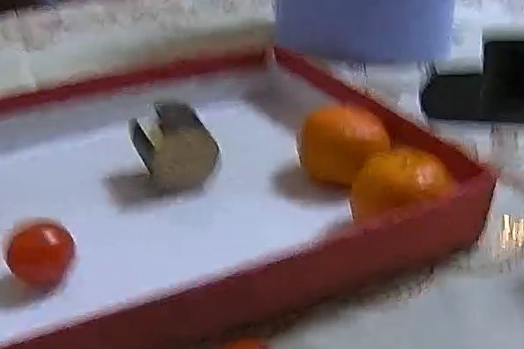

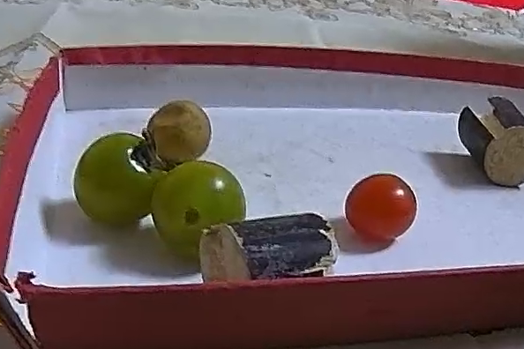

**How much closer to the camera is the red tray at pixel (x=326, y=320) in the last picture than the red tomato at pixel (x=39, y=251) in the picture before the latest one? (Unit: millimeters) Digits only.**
47

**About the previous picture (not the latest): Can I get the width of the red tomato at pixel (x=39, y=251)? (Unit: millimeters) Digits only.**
28

